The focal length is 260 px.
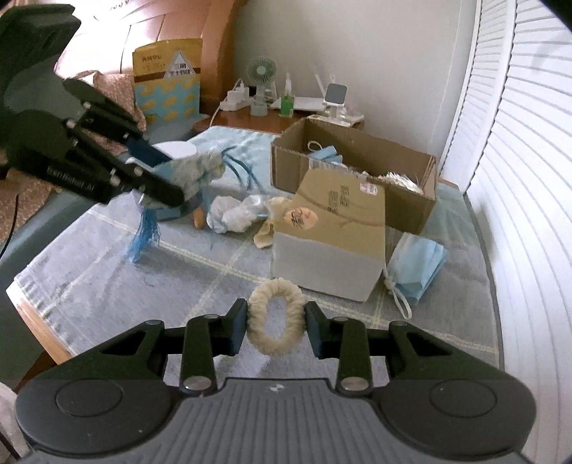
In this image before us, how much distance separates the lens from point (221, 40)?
0.72m

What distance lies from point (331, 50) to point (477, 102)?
0.55m

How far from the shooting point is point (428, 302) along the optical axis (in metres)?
0.24

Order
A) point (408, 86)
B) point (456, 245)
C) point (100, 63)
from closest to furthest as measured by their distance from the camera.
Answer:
point (456, 245)
point (408, 86)
point (100, 63)

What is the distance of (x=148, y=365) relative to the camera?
0.06 m

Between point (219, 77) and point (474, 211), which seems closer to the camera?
point (474, 211)

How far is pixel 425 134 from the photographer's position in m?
0.83

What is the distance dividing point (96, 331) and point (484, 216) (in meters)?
0.56

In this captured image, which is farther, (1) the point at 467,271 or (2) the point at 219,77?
(2) the point at 219,77

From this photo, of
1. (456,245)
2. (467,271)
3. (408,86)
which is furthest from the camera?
(408,86)

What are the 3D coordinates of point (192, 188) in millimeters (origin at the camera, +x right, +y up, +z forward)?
(-66, 46, 201)

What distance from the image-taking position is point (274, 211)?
0.29 m

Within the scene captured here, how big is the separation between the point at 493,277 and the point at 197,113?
1012mm

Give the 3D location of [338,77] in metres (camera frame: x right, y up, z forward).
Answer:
(0.236, 0.633, 0.838)

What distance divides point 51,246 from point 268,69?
78.9cm

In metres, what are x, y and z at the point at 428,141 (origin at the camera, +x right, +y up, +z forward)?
(0.582, 0.402, 0.844)

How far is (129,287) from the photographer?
242 millimetres

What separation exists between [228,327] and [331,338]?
3.8 centimetres

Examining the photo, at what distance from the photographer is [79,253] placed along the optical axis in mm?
271

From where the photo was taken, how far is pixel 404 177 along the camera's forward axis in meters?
0.39

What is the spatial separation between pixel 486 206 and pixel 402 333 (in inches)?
17.03

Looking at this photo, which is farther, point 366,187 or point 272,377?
point 366,187

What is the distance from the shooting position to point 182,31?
76.9 centimetres
